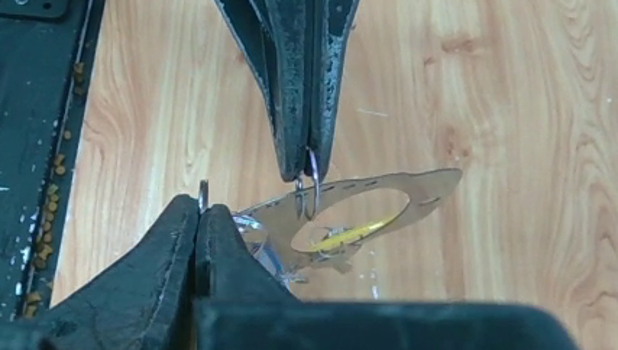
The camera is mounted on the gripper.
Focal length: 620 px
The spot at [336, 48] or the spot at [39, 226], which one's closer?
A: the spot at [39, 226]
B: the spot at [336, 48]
B
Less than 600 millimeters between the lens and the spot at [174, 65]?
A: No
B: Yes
B
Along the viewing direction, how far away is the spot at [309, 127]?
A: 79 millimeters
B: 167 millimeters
B
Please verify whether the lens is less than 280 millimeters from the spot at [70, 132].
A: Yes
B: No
B
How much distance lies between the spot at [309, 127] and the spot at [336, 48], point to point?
23 millimeters
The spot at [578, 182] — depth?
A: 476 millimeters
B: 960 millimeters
A
